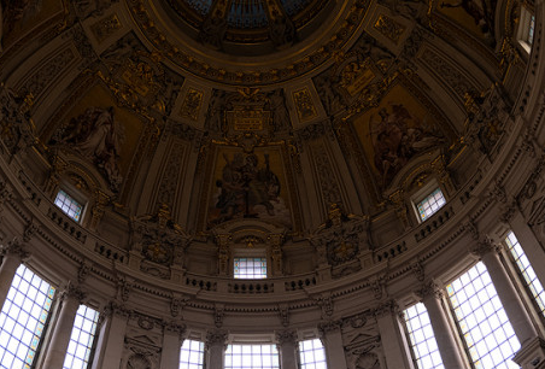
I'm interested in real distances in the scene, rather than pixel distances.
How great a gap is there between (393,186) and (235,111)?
850 cm

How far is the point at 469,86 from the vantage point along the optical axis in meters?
30.8

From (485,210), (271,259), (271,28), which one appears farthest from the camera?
(271,28)

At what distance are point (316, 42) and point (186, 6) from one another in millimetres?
6386

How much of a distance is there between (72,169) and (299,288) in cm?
979

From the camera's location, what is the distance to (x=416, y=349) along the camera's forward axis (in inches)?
996

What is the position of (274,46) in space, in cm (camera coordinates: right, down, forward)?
(8, -649, 3747)

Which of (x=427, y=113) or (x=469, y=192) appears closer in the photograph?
(x=469, y=192)

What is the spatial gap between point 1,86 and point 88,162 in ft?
16.6

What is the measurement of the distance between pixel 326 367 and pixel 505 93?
37.5 ft

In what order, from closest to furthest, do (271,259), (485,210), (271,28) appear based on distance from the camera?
(485,210) < (271,259) < (271,28)

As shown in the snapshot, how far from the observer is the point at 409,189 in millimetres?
31631

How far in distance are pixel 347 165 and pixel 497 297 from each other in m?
11.0

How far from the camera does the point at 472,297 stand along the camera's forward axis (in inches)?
1000

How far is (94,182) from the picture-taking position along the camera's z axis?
31235 mm

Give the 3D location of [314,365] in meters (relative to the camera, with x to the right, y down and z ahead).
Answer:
(1.34, 5.86, 26.22)

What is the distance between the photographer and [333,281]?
95.1 feet

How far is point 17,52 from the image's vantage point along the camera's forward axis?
29829 mm

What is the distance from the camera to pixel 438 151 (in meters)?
31.2

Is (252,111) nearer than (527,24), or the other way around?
(527,24)

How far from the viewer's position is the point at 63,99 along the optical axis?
31797 millimetres

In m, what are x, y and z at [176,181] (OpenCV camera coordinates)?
(-4.09, -0.14, 34.04)

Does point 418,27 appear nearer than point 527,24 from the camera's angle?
No
